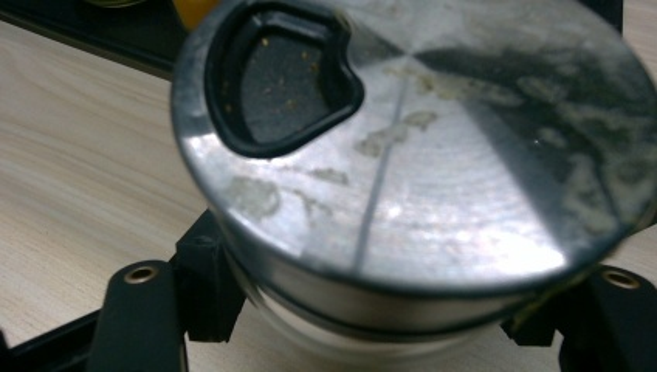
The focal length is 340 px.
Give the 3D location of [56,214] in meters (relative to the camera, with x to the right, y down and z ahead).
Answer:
(-0.126, 0.013, 0.155)

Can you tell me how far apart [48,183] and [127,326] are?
14.9 centimetres

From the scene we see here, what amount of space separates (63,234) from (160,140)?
6.1 centimetres

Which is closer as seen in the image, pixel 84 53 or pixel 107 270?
pixel 107 270

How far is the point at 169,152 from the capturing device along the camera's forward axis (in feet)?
0.566

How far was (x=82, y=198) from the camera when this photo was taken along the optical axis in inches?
6.26

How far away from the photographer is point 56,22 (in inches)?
8.35

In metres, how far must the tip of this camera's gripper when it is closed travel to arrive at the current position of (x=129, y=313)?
0.071

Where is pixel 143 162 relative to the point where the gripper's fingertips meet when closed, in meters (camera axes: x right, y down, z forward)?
(-0.102, -0.021, 0.057)

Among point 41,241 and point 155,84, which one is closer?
point 41,241

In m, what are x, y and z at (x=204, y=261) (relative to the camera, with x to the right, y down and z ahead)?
(-0.027, 0.016, 0.074)

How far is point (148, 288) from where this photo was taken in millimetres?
64

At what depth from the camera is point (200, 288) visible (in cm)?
7.5

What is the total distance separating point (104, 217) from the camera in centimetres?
15.4

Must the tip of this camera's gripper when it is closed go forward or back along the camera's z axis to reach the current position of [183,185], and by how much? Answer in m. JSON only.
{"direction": "forward", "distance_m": 0.051}

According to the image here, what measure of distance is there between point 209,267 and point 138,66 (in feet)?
0.576

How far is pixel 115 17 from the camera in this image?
0.214 m

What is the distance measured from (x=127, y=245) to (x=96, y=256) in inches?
0.52

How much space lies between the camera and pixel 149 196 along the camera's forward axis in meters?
0.160

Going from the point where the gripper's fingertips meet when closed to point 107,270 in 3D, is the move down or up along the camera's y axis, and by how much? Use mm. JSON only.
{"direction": "down", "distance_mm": 28}

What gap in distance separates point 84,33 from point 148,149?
0.102 meters

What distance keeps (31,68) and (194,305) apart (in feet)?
0.719

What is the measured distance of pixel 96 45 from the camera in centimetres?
20.4

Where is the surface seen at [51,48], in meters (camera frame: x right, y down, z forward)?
(-0.174, -0.087, 0.211)

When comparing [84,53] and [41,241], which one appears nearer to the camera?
[41,241]
